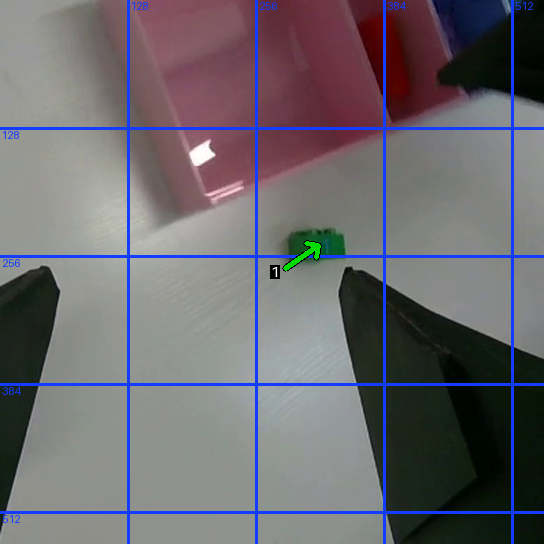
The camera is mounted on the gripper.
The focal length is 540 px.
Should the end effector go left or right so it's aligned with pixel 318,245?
right
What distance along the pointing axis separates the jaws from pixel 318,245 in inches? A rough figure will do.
~6 in
